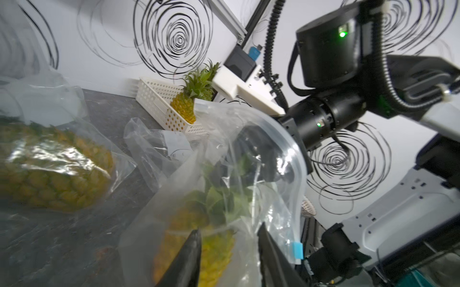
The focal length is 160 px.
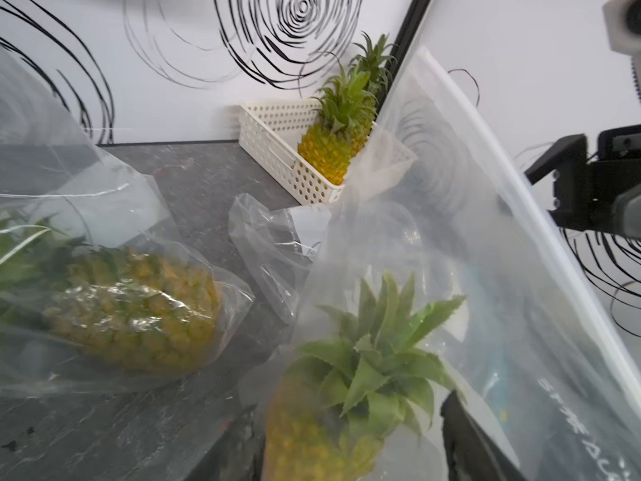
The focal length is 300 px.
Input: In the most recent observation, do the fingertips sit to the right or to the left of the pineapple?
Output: right
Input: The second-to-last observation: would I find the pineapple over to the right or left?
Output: left
